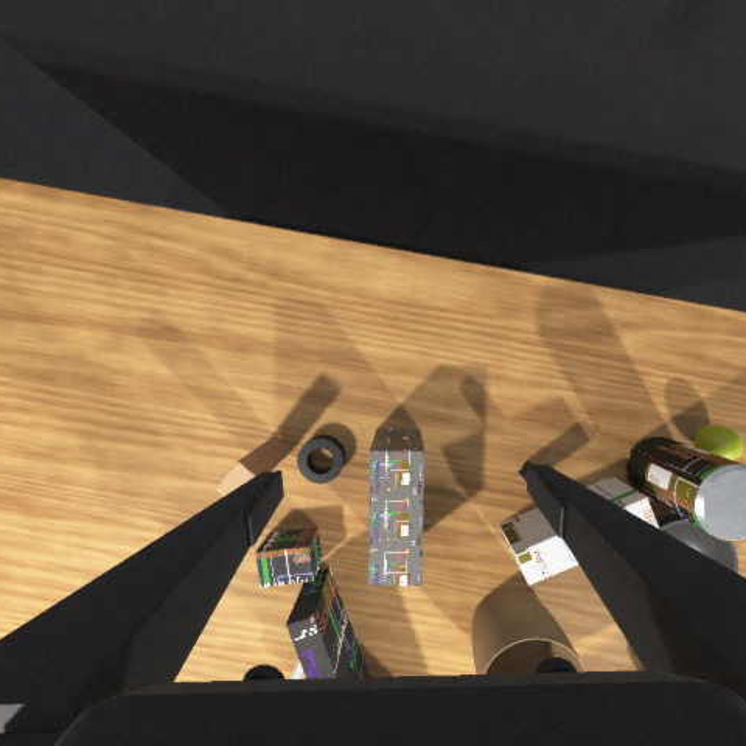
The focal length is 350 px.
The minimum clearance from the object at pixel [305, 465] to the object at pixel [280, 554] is 6 cm.
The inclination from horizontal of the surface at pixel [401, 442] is 90°.
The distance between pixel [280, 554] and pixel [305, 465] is 10 cm.
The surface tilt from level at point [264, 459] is 90°.
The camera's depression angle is 84°.
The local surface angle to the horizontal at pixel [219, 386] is 0°.
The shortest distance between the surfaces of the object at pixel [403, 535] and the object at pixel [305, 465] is 4 cm.
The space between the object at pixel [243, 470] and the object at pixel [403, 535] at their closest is 11 cm.
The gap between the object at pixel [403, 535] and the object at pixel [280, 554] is 7 cm.
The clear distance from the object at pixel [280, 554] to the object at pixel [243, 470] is 7 cm.
